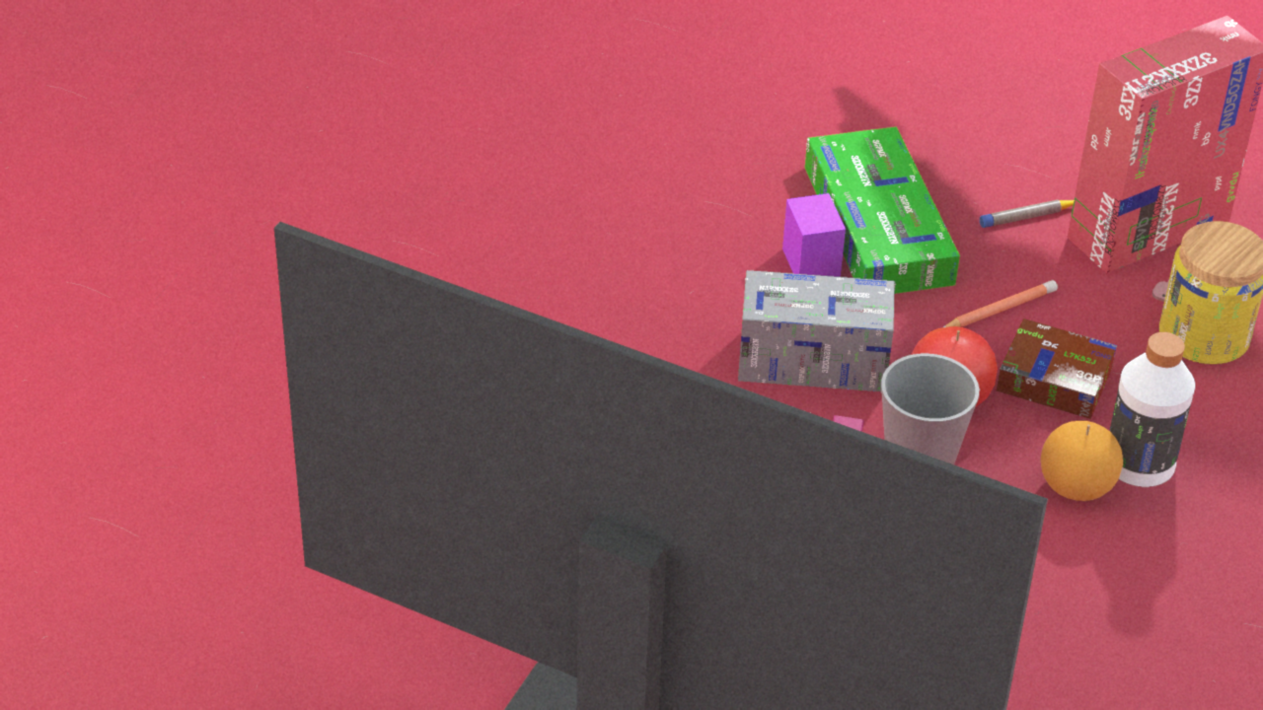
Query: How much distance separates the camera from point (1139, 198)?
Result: Somewhere near 7.8 ft.
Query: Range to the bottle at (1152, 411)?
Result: About 7.1 ft from the camera.
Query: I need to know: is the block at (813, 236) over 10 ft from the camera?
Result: No.
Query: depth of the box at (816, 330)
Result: 7.4 ft or so.
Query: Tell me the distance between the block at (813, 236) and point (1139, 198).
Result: Straight line: 1.0 ft.
